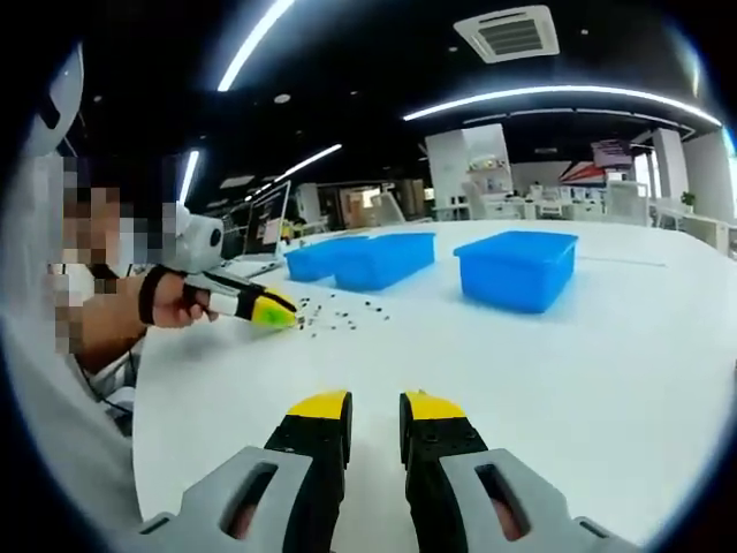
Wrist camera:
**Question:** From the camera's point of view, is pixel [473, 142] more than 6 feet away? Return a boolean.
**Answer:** True

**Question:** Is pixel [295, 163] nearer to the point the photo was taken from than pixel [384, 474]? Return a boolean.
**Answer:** False

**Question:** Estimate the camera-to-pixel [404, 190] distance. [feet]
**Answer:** 15.9 feet

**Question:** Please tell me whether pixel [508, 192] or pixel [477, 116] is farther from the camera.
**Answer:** Pixel [477, 116]

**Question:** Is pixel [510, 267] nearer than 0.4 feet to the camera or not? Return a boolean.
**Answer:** False

